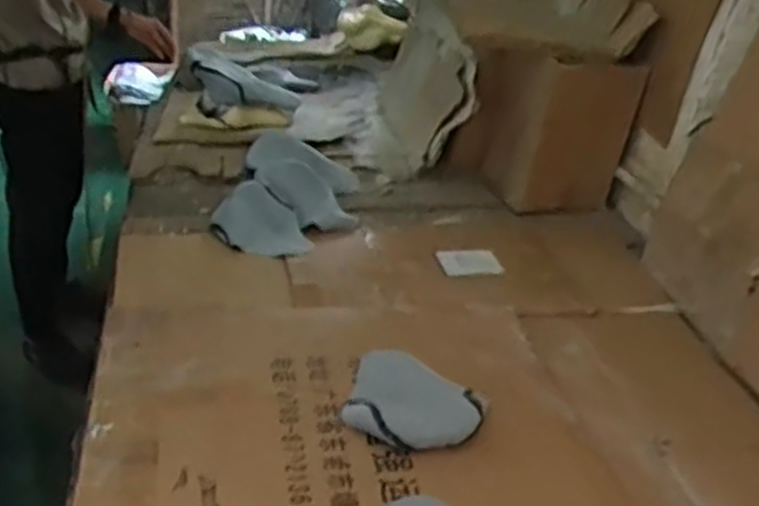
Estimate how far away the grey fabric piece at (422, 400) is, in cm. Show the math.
Edges: (357, 368), (480, 426)
Physical span ≈ 22.1 cm
Span in pixels = sqrt((480 - 357)^2 + (426 - 368)^2) = 136 px
Focal length ≈ 850 px
Distance from the camera = focal length * physical span / span in pixels = 850 * 22.1 / 136 = 138.1 cm
